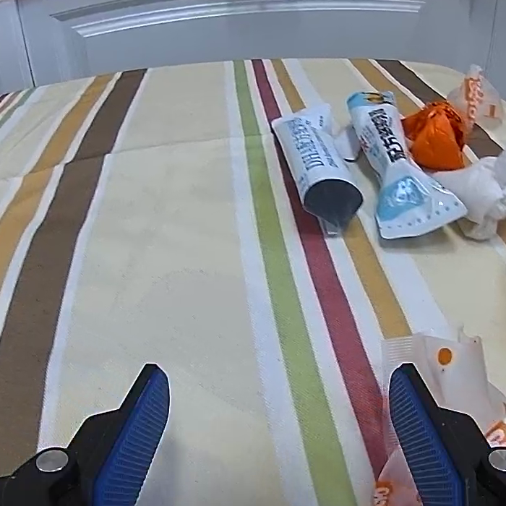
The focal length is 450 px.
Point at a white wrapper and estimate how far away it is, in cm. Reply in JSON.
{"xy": [329, 191], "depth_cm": 20.4}
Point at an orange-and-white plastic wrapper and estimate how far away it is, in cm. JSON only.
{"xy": [449, 377], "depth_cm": 12.2}
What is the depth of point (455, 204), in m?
0.205
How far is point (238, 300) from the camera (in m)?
0.189
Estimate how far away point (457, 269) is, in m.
0.202
